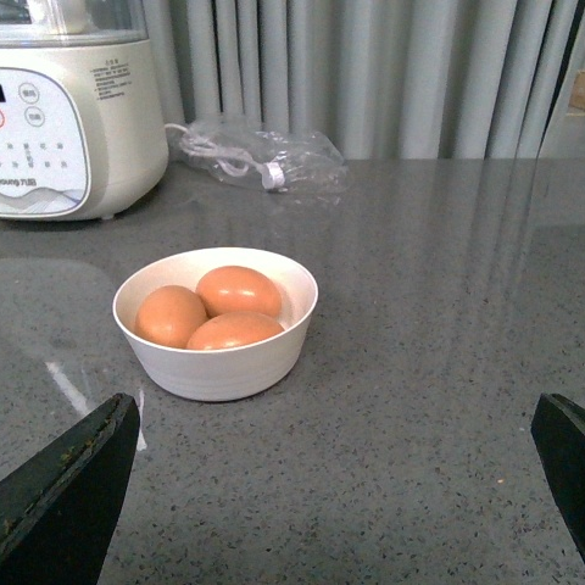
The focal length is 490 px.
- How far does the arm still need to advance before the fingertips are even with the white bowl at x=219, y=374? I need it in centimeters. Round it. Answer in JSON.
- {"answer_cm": 12}
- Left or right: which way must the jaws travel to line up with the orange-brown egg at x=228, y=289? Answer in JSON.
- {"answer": "left"}
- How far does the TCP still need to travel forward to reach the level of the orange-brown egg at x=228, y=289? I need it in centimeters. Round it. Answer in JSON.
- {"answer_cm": 19}
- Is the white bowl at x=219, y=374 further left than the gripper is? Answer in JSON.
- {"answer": true}
